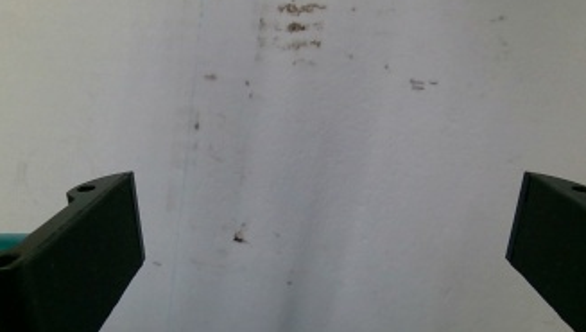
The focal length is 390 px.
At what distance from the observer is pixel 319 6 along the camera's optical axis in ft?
0.778

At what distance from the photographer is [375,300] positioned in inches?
9.52

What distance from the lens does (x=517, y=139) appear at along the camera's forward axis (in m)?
0.231

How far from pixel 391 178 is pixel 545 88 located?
103mm

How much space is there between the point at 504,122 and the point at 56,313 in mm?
240

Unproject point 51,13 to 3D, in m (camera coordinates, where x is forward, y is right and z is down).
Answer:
(0.253, -0.157, -0.099)

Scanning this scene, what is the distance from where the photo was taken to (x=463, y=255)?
236 mm

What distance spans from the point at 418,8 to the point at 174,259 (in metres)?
0.217

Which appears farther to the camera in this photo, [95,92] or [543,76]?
[95,92]

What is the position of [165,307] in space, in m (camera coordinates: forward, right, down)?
(0.254, -0.084, 0.094)

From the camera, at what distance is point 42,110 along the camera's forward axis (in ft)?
0.841

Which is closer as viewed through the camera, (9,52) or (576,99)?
(576,99)

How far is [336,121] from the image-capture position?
0.785 feet

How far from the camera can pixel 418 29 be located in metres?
0.233

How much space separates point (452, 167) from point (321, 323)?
0.127 metres

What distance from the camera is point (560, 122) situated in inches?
8.98

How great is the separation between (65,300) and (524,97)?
9.74 inches

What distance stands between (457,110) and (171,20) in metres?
0.185

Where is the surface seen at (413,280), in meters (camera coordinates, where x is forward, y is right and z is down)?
(0.239, 0.074, 0.071)

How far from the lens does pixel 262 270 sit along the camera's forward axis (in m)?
0.247
